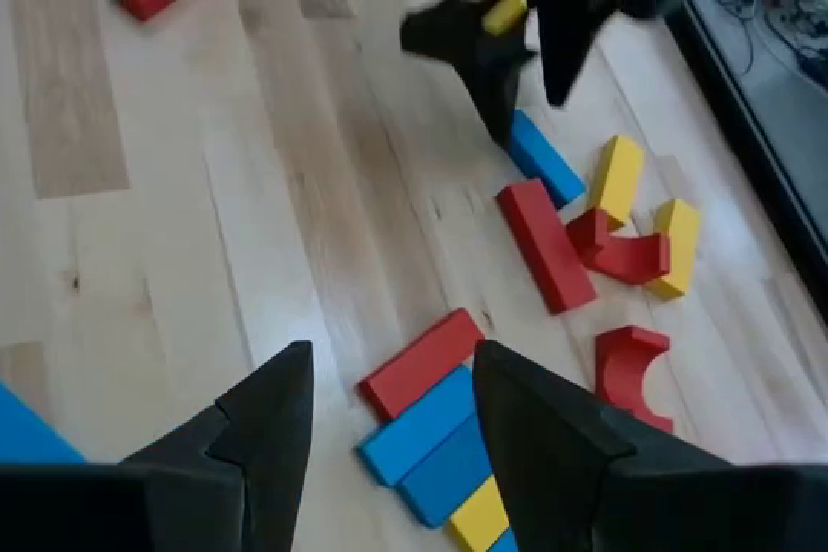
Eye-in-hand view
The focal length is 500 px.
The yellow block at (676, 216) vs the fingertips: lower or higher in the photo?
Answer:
The yellow block at (676, 216) is higher in the photo.
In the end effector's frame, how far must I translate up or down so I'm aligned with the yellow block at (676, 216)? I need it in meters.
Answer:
For the arm to point straight at the yellow block at (676, 216), its up/down shift in the gripper's own frame is 0.030 m down.
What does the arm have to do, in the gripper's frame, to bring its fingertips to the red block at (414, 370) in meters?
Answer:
In gripper coordinates, the offset from the fingertips to the red block at (414, 370) is 0.027 m to the right, 0.085 m down and 0.138 m forward.
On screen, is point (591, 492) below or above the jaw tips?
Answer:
In the shot, point (591, 492) is below the jaw tips.
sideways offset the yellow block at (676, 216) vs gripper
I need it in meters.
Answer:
To be in line with the yellow block at (676, 216), the fingertips should slide 0.234 m to the right.
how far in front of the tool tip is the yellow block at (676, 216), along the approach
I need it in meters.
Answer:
Depth-wise, along the approach, the yellow block at (676, 216) lies in front of the fingers by 0.262 m.
